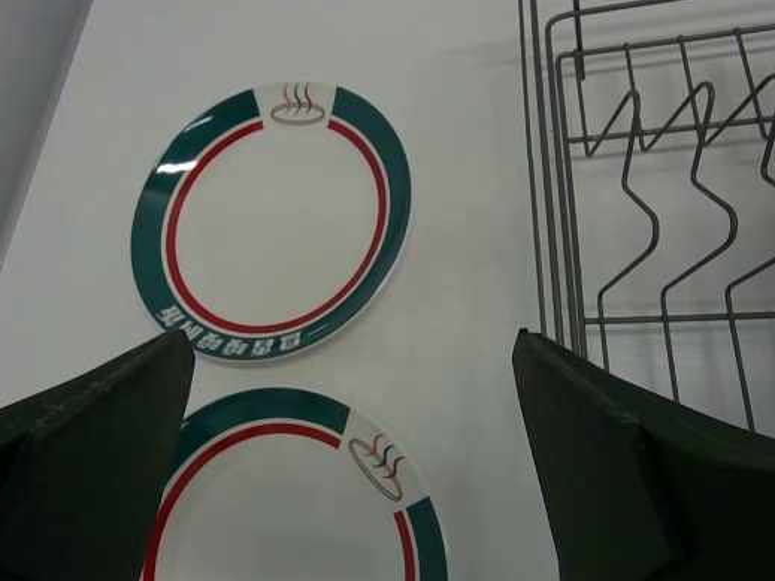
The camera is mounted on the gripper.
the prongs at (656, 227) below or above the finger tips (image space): above
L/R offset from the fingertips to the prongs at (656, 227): right 167 mm
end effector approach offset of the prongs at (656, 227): 149 mm
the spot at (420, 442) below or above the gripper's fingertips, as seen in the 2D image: below
